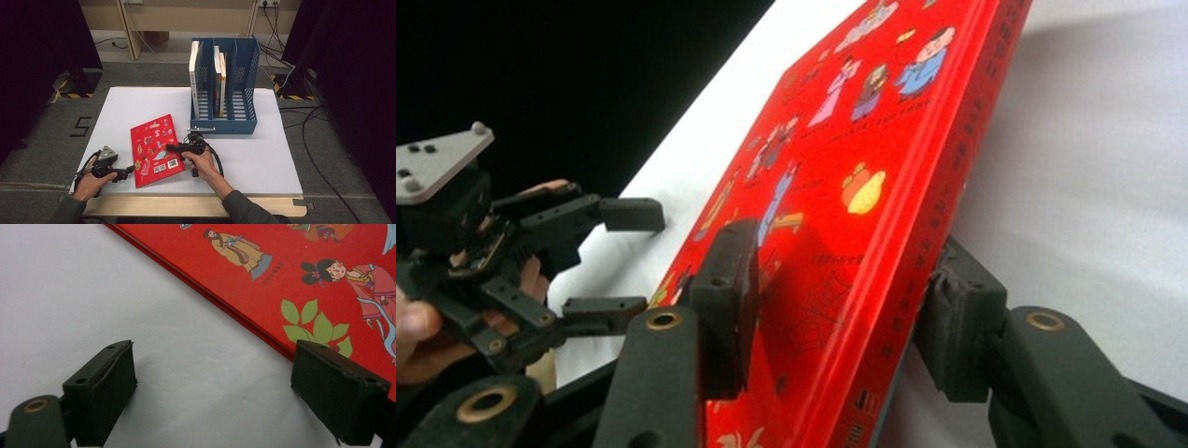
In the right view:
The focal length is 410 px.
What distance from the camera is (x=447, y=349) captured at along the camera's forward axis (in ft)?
0.820

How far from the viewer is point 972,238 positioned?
4.99 inches

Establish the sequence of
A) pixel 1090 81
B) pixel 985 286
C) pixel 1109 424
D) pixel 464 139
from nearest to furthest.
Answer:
pixel 1109 424, pixel 985 286, pixel 1090 81, pixel 464 139

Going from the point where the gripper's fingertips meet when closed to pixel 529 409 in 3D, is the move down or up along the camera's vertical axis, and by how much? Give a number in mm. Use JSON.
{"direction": "down", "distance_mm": 17}

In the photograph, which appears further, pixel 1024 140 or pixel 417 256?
pixel 417 256

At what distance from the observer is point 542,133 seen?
89.9 centimetres

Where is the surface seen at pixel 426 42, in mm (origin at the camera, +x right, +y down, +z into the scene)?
(-687, -346, 762)

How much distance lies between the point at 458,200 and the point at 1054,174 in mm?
249

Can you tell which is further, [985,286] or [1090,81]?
[1090,81]

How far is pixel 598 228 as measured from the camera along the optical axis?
366mm

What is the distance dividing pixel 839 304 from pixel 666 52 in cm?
109.3

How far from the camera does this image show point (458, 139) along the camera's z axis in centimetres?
20.2

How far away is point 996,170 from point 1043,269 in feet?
0.131

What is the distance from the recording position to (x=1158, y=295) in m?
0.090

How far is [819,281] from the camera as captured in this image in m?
0.086

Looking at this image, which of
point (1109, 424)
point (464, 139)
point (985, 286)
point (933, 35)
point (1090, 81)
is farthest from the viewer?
point (464, 139)

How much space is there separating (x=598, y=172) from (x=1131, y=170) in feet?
3.422

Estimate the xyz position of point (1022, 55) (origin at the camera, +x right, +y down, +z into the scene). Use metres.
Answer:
(0.090, -0.066, 0.156)

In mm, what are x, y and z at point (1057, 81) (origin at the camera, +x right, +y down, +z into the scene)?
(92, -50, 139)

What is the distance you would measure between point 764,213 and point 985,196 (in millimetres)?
75

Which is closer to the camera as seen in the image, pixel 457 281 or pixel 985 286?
pixel 985 286

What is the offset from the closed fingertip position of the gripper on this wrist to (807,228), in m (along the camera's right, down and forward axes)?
(-0.005, -0.006, -0.011)

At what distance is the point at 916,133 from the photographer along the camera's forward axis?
8.5 cm

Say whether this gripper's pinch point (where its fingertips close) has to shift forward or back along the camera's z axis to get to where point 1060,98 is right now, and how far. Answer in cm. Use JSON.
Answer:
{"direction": "forward", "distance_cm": 2.2}

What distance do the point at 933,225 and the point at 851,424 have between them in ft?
0.127

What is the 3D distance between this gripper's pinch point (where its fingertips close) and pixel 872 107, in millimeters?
42

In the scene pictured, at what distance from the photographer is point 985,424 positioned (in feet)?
0.319
